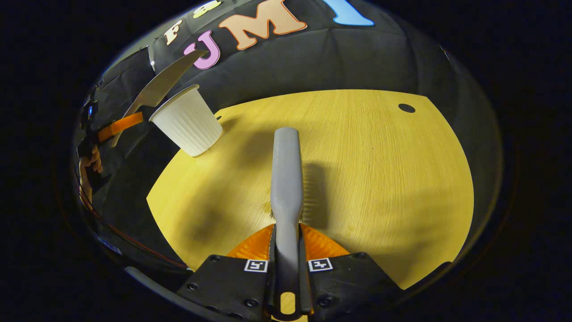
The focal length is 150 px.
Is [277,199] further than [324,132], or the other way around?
[324,132]

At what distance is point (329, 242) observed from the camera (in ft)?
0.311

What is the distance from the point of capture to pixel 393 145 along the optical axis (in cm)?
19.7

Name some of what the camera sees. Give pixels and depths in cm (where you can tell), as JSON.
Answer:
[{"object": "yellow desktop", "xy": [380, 169]}, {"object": "small grey broom", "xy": [286, 174], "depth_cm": 13.1}, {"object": "bin", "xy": [187, 120]}, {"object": "dustpan", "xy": [158, 87]}]

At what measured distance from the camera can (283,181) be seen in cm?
12.7

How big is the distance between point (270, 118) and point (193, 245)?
1.281 feet

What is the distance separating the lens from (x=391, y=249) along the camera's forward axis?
0.105 metres

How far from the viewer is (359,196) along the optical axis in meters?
0.168

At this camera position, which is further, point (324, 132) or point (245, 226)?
point (324, 132)

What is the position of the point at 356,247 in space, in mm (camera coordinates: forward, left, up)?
(125, -80, -107)

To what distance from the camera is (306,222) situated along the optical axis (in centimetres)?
16.7

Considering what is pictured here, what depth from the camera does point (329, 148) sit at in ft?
0.786

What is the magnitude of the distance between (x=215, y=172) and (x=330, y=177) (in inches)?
9.70

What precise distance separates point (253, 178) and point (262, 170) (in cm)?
2.2

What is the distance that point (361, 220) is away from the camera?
0.479ft

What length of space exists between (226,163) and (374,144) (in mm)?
303

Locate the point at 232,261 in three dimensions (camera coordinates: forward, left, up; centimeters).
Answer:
(6.4, 3.3, -6.6)

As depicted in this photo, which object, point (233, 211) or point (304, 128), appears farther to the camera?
point (304, 128)
